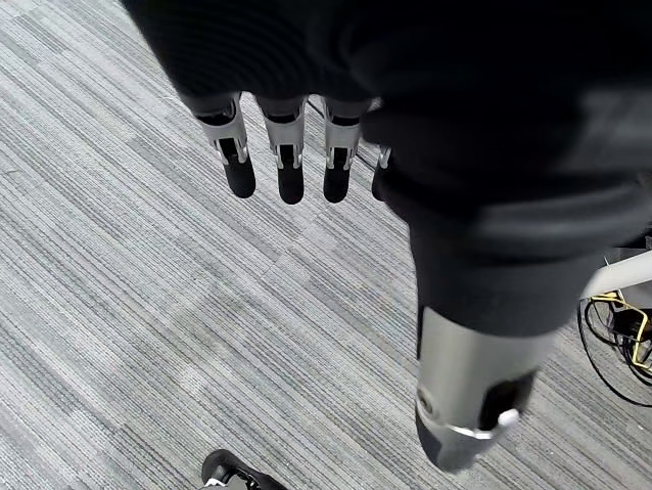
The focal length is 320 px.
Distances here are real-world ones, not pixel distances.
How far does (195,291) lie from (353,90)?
0.606m

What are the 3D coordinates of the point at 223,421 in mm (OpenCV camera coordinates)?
(-171, 295, 520)

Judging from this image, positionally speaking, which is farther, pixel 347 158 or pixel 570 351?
pixel 570 351

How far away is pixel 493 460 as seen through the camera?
1.829 feet

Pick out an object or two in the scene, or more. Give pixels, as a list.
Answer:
- grey floor [153,308]

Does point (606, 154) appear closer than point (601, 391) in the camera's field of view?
Yes

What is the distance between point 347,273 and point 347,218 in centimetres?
13.1

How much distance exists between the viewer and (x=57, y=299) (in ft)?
1.846

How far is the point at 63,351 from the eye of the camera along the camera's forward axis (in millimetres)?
531

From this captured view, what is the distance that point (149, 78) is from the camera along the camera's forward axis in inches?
30.84

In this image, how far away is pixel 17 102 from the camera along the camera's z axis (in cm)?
70.8

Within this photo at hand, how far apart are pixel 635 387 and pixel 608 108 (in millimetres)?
948

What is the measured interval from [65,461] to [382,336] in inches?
21.46

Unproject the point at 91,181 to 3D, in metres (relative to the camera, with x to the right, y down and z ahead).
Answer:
(-0.470, -0.126, 0.661)

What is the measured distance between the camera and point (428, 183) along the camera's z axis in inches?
2.51

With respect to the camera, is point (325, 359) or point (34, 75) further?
point (34, 75)

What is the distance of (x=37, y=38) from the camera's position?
783 mm

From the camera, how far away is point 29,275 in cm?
57.2
